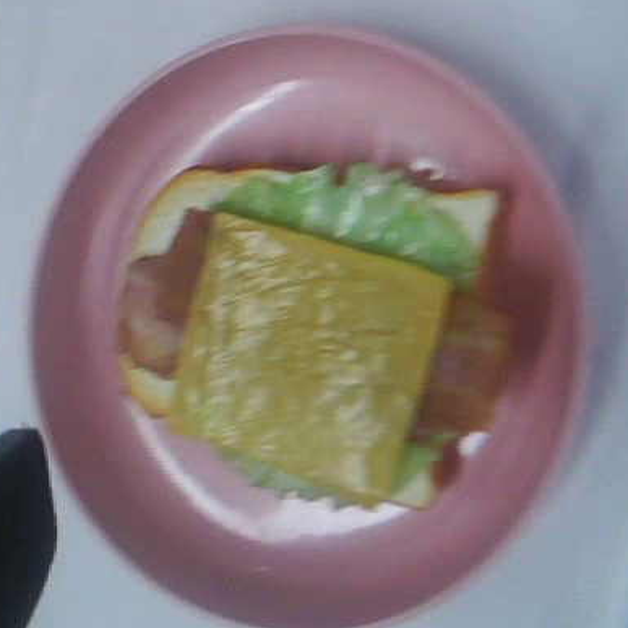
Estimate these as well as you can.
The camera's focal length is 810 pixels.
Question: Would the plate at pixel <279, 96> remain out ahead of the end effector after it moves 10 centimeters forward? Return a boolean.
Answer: True

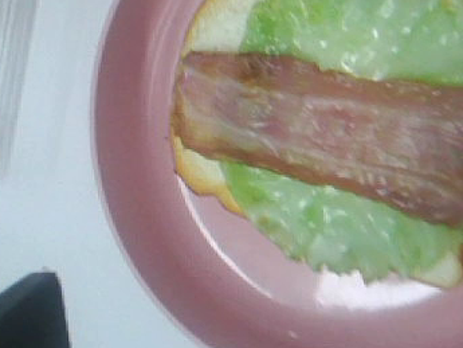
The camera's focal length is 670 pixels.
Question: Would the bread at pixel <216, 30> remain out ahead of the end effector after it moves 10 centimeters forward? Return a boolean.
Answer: True

